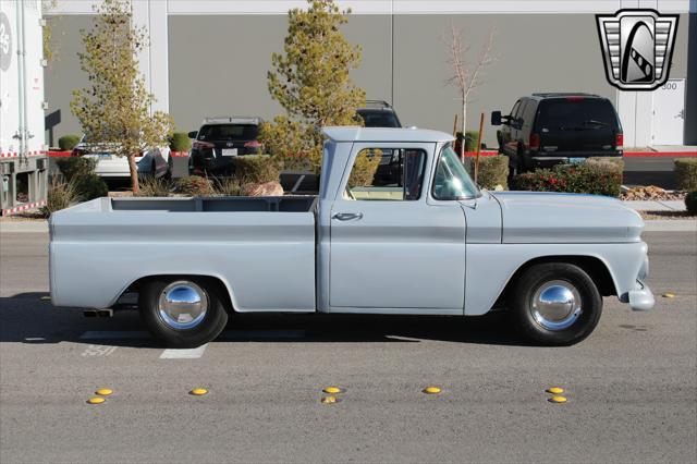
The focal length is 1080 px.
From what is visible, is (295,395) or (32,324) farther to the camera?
(32,324)

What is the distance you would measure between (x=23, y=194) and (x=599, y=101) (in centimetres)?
1155

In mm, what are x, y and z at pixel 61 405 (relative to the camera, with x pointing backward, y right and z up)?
(-7461, -1976, -1196)

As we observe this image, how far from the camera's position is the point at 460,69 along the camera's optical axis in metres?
37.6

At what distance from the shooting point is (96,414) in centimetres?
725

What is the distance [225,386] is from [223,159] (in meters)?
16.1

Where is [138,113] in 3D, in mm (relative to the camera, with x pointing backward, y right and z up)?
(-21938, -4245, 2393)

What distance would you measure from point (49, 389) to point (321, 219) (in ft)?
8.11

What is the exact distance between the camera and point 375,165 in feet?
29.0

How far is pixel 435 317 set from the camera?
402 inches

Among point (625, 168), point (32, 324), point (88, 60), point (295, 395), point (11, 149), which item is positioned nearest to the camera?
point (295, 395)

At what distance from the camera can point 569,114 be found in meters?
22.1

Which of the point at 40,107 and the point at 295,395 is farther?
the point at 40,107

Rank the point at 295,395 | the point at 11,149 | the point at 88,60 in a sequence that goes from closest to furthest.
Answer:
the point at 295,395, the point at 11,149, the point at 88,60

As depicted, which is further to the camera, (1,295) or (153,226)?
(1,295)

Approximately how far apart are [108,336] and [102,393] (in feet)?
6.40

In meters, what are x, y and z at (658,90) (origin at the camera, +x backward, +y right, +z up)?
(-39.09, 11.18, 5.09)

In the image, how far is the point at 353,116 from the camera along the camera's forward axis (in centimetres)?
2005

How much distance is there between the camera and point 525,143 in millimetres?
22953

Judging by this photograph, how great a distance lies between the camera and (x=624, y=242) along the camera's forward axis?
348 inches

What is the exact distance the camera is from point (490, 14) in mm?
37906

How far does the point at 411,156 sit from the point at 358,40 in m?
29.9

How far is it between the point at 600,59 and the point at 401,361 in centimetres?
3129
